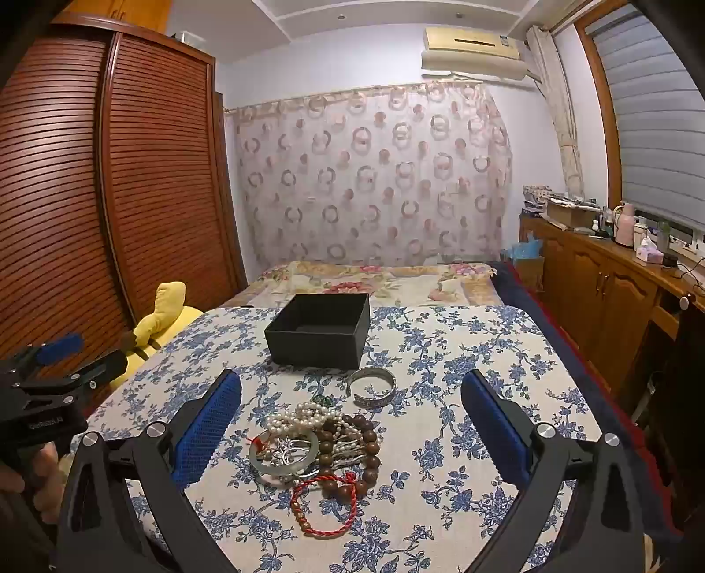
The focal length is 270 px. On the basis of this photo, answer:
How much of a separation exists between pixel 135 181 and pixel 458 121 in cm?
214.3

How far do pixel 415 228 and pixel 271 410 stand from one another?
2.04 meters

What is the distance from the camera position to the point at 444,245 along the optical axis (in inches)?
83.73

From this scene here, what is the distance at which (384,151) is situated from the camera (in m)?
1.91

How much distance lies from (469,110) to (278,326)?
87.46 inches

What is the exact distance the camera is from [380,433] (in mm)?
254

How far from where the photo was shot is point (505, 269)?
52.39 inches

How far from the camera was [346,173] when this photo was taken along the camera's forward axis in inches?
79.67

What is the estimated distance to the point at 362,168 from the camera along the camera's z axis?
1987 mm

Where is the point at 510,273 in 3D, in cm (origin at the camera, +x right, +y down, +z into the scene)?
(85.6, -13.1, 128.3)

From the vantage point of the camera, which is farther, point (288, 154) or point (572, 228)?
point (288, 154)

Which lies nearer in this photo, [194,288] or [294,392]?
[294,392]

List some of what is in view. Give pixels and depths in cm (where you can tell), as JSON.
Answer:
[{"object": "silver bangle", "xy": [372, 387]}, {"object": "box", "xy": [319, 331]}, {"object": "cloth", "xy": [463, 440], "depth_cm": 22.7}]

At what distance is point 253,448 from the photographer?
0.752 feet

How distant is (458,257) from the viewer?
2.13m

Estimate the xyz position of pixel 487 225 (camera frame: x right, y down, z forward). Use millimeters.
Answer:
(1115, -581, 1963)

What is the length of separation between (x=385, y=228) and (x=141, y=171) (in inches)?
70.66

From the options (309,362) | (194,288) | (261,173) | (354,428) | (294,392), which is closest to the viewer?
(354,428)
